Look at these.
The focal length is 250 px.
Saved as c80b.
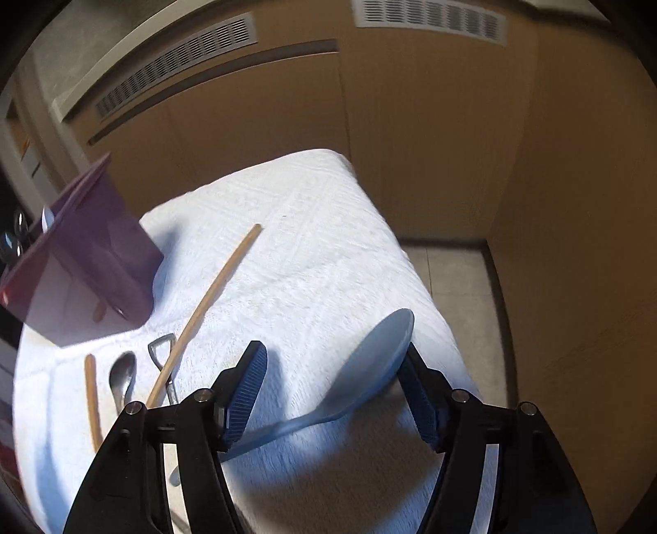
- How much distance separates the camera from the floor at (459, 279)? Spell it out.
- Seventy-two centimetres
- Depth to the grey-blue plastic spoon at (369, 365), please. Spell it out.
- Ten centimetres
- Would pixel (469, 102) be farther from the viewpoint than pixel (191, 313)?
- Yes
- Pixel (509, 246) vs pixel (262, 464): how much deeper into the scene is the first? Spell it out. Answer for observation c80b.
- Forty-five centimetres
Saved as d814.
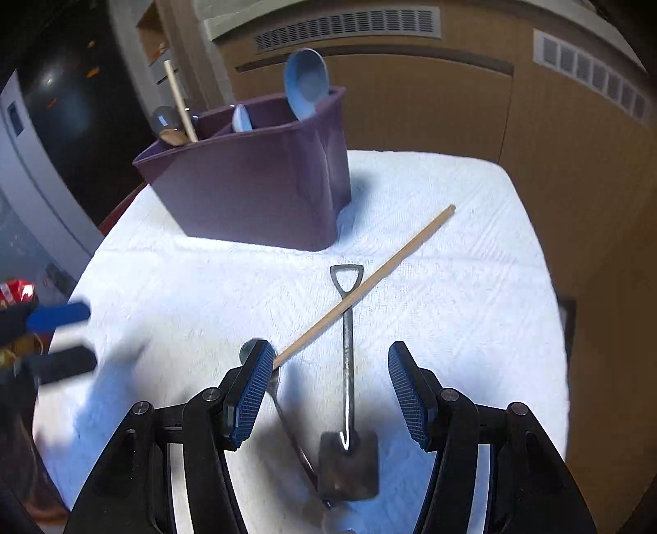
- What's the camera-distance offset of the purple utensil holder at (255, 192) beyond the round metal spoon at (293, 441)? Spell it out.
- Four centimetres
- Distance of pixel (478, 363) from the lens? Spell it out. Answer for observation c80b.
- Fifty-seven centimetres
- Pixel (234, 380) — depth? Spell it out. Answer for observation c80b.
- Nine centimetres
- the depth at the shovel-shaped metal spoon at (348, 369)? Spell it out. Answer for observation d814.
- Fourteen centimetres
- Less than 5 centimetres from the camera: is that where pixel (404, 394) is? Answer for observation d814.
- No
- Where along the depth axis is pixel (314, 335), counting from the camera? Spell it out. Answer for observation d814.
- Sixteen centimetres
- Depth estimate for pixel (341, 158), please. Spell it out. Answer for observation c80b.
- Twenty-five centimetres
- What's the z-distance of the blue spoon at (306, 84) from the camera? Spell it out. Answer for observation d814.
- Fifteen centimetres
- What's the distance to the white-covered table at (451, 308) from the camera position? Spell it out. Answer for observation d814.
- Fifteen centimetres
